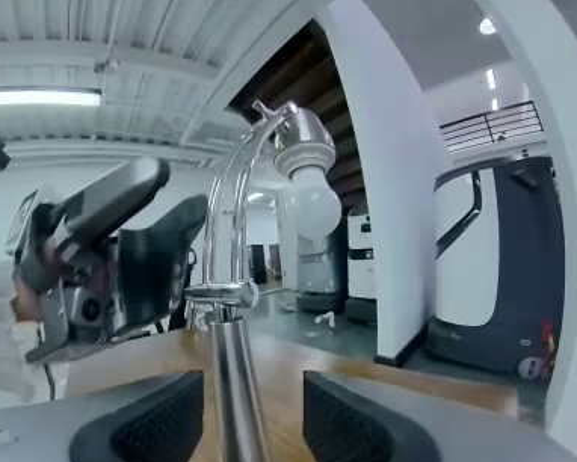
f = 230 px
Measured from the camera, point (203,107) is 2.08 meters away.
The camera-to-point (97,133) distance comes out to 2.17 meters.
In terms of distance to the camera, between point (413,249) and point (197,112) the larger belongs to point (197,112).
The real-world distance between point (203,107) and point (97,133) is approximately 1.50 meters.
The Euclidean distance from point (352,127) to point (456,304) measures 1.85 meters.
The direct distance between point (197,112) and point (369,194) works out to 1.95 meters.
